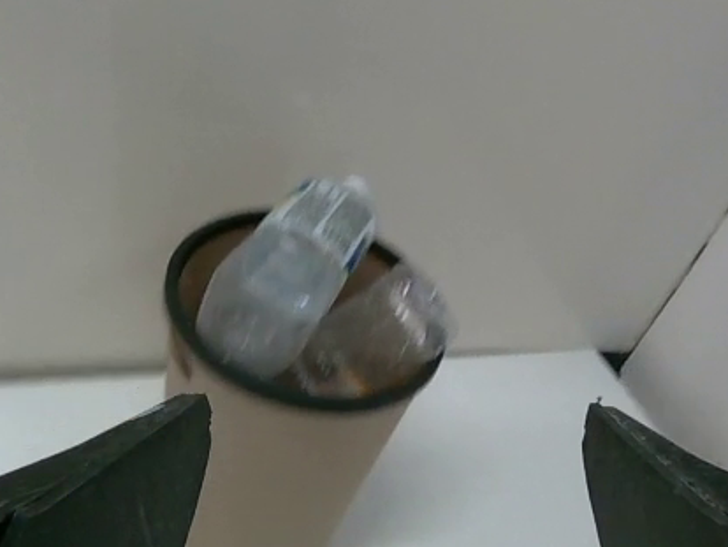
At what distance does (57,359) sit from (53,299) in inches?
2.95

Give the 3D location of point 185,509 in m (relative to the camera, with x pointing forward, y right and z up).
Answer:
(0.136, -0.035, -0.047)

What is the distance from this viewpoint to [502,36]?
579mm

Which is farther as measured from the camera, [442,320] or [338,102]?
[338,102]

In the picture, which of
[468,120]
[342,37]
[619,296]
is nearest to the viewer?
[342,37]

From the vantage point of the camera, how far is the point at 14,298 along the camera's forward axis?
0.595m

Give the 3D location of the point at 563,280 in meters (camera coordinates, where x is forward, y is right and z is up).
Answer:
(0.830, 0.244, -0.009)

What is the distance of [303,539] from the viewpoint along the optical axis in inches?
20.81

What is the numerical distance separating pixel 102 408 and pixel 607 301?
0.619 meters

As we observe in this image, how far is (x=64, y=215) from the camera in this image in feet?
1.837

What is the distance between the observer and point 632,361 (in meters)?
0.985

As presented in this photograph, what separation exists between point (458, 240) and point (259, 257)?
33.7 cm

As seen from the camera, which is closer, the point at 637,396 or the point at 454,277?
the point at 454,277

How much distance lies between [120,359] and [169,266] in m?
0.260

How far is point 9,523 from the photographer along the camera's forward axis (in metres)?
0.081

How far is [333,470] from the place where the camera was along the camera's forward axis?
462mm

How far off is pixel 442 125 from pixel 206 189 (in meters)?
0.209

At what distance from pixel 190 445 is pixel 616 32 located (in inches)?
23.33

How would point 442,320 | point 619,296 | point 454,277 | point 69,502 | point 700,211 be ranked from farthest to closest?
point 619,296
point 700,211
point 454,277
point 442,320
point 69,502

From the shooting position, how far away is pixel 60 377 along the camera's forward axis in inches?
26.30

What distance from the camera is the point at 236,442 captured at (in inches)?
17.32

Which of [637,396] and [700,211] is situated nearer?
[700,211]

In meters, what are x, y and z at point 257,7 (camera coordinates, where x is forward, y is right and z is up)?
(0.503, -0.072, 0.182)
